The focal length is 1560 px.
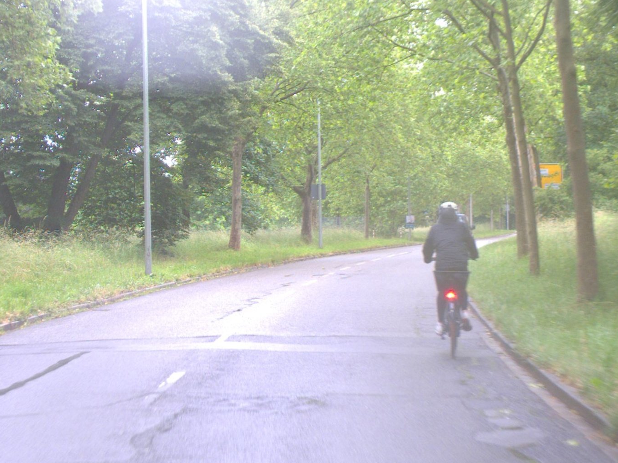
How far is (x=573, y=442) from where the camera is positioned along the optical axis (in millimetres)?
11190

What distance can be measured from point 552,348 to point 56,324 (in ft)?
37.2

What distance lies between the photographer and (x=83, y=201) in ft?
175

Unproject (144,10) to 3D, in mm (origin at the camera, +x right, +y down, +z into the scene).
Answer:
(-5052, -6744, 47758)

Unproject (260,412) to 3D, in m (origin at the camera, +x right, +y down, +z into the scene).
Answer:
(-0.40, 1.48, 12.73)

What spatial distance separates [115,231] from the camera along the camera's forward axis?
56211 mm

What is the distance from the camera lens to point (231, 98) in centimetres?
4974

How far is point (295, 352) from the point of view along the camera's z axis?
1840 centimetres

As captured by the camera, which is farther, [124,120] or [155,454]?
[124,120]

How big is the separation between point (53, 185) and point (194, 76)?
573 cm

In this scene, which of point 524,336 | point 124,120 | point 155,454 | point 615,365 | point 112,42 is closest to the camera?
point 155,454

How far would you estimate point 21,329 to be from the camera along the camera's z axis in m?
23.3

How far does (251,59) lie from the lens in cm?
5064

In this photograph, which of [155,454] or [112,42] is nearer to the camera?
[155,454]

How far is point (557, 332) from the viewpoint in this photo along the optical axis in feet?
61.5

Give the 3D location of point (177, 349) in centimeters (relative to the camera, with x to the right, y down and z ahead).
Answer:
(-163, 146, 1920)

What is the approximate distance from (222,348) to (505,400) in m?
6.06

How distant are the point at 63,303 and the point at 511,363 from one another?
1154 centimetres

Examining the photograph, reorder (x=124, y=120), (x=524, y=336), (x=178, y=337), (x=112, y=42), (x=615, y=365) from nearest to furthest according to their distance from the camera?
(x=615, y=365), (x=524, y=336), (x=178, y=337), (x=112, y=42), (x=124, y=120)

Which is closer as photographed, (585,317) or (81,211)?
(585,317)

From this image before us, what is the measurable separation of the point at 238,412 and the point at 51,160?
3620 centimetres

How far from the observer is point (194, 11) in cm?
4866

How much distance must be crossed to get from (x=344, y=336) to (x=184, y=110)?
28.9 meters
